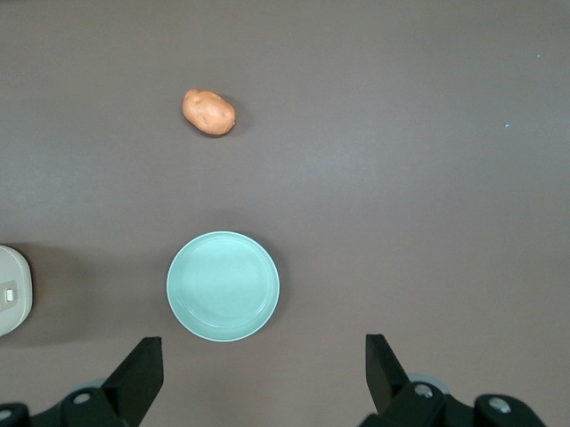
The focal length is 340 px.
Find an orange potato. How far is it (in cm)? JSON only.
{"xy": [207, 110], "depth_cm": 56.4}
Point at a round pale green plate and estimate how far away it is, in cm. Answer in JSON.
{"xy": [223, 282], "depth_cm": 62.5}
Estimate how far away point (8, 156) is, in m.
0.607
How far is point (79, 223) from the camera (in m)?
0.618
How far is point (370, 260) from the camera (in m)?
0.640
